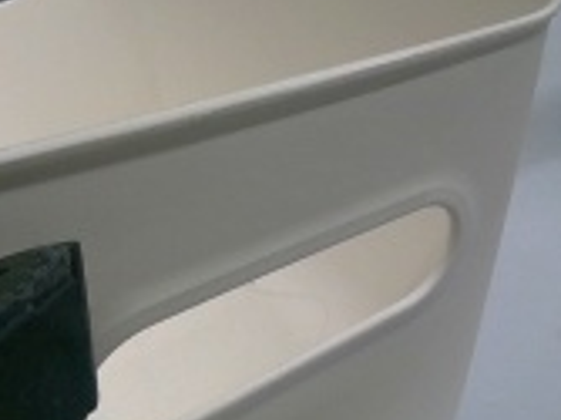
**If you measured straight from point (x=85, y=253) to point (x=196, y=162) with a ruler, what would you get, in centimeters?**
2.1 cm

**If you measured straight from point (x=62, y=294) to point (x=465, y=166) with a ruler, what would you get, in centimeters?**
10.5 cm

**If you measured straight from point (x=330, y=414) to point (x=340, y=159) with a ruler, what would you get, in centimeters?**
6.9 cm

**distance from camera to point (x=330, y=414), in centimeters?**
17.3 cm

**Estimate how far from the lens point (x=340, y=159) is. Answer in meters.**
0.136 m

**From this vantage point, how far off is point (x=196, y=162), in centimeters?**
11.7 cm

